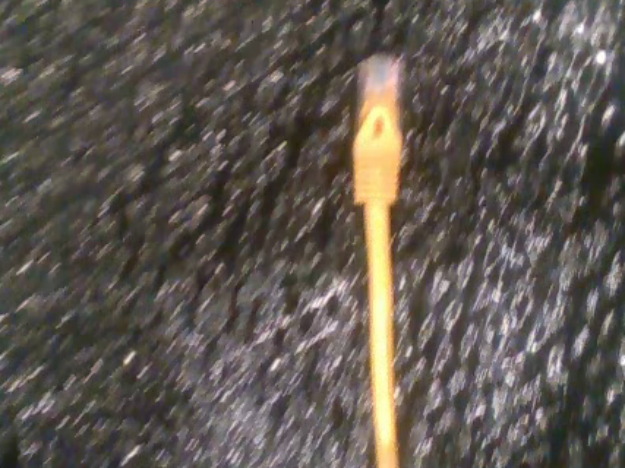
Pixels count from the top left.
Along the camera's viewing axis, the surface at 451,375 is 10.2 inches out.
The distance of the surface at 505,421 from the brittle plug seen at 378,95 is about 4.1 inches.
The camera sees the surface at 603,252 at a depth of 10.0 inches.
The straight-line distance between the surface at 451,375 and the surface at 223,363 is 2.6 inches.
